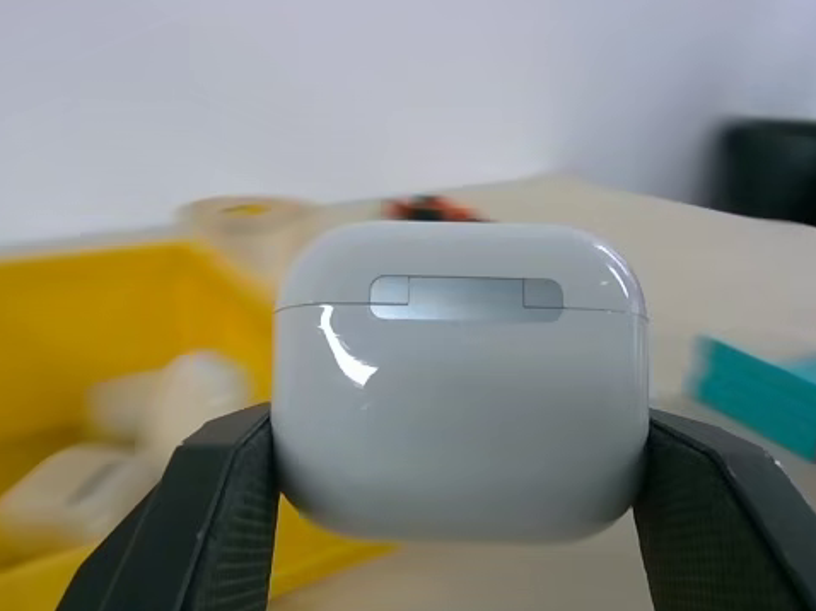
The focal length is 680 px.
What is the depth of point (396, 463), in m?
0.088
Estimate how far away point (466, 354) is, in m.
0.089
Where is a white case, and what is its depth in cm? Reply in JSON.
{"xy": [460, 398], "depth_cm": 8.8}
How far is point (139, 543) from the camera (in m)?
0.065
